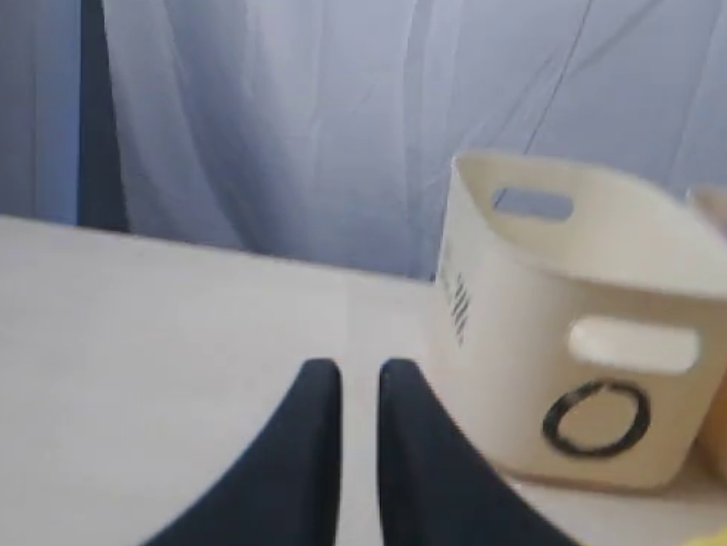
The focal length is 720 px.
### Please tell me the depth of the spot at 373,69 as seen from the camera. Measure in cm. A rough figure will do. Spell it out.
Eighty centimetres.

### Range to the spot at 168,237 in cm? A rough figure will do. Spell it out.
Ninety-eight centimetres.

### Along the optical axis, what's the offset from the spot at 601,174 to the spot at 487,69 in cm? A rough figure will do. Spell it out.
Fourteen centimetres.

